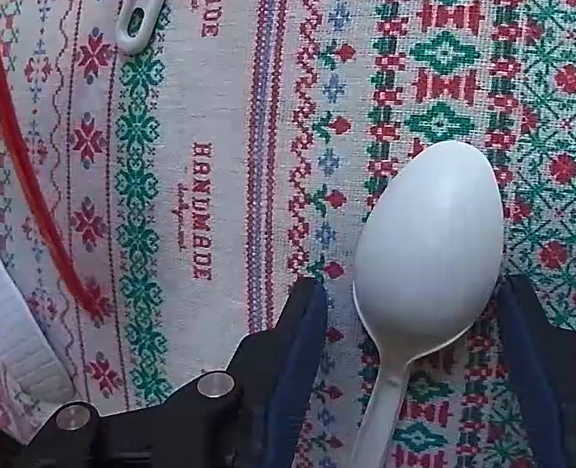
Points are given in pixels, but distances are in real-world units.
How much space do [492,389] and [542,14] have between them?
0.10 meters

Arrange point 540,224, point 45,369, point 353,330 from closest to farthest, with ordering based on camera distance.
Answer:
point 540,224
point 353,330
point 45,369

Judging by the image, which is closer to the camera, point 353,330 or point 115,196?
point 353,330

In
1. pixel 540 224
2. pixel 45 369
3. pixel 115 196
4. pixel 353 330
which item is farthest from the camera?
pixel 45 369

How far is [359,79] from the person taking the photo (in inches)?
4.80

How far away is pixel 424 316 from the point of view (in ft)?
0.37

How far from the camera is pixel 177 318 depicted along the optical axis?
0.16 meters

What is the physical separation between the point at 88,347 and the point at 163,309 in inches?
1.87

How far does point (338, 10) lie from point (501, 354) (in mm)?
102

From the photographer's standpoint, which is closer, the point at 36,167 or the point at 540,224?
the point at 540,224

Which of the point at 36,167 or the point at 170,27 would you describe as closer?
the point at 170,27

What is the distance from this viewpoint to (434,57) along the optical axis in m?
0.11

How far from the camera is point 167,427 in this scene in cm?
7.8

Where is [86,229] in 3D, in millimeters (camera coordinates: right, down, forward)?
(-74, 0, 170)

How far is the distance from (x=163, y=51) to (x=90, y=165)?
0.05 metres

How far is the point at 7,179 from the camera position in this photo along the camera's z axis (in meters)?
0.19

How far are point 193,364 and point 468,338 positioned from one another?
0.291 ft

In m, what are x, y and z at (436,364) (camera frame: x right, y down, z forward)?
(0.039, 0.037, 0.130)

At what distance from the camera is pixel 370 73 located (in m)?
0.12

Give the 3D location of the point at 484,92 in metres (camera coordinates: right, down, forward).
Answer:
(0.047, -0.034, 0.111)

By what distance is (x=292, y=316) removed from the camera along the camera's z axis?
0.355ft

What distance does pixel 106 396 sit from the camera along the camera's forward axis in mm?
183

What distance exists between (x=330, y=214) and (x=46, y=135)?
0.12 meters
